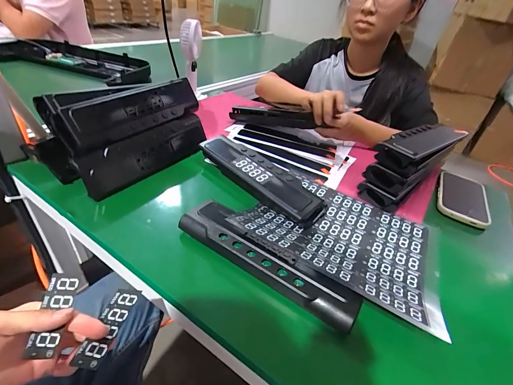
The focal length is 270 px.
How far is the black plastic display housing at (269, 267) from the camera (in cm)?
34.4
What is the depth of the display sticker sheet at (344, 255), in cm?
40.0
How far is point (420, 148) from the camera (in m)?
0.472
